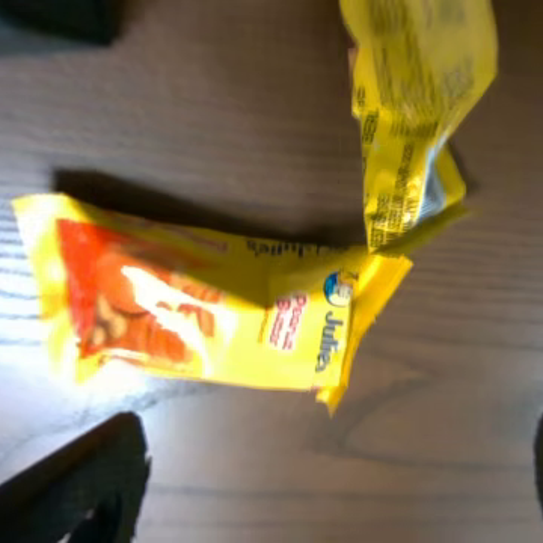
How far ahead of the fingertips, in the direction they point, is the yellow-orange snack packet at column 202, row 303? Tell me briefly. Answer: 2.4 inches.
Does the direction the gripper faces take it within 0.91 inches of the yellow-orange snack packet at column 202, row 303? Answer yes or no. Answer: no
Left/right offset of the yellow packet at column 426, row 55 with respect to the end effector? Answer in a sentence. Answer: It's 1.0 inches right.
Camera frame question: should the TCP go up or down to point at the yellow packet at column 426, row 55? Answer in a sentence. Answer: The answer is up.
